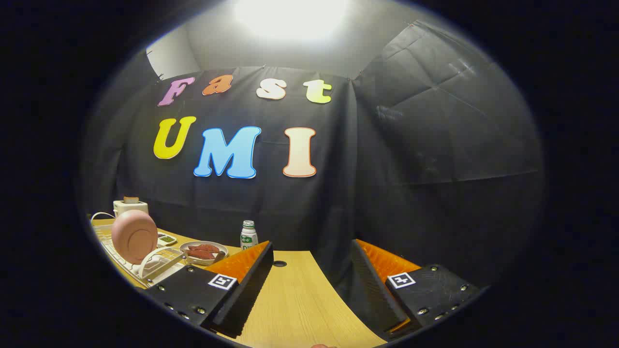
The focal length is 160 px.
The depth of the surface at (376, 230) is 657 millimeters.
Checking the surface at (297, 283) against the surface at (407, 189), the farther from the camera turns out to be the surface at (407, 189).
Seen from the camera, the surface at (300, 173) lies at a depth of 741 millimeters.
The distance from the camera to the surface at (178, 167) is 596 millimeters.
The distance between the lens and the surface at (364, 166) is 813 millimeters.
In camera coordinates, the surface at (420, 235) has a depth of 422 millimeters.
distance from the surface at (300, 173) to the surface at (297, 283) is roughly 540 millimeters
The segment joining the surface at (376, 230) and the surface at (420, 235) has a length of 253 millimeters.
